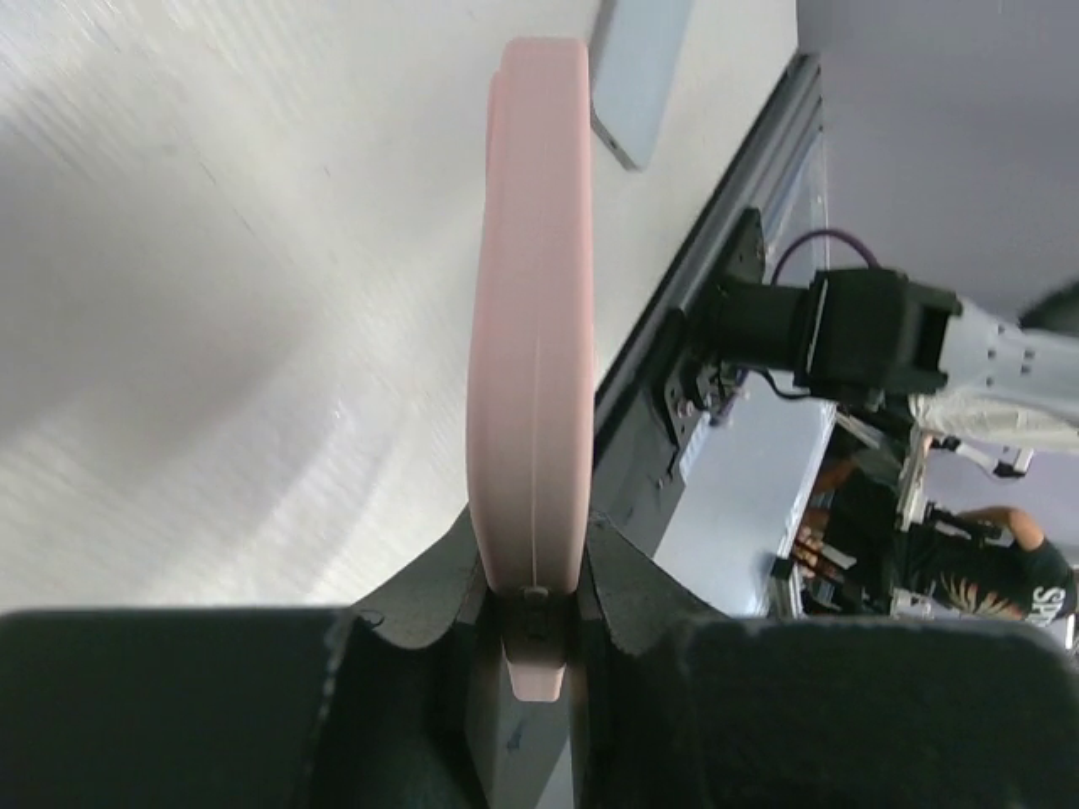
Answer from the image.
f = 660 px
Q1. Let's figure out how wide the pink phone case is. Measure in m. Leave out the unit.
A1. 0.013

